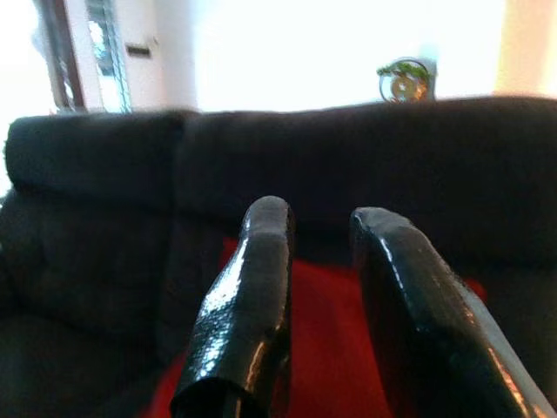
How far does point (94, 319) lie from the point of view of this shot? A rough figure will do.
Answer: approximately 30 inches
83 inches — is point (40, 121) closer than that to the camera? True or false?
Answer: true
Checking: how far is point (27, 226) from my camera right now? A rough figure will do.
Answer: approximately 34 inches
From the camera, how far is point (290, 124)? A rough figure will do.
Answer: approximately 22 inches
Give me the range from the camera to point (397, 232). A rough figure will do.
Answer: approximately 3 inches
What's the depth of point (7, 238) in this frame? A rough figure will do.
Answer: approximately 35 inches
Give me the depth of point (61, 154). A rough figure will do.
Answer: approximately 32 inches
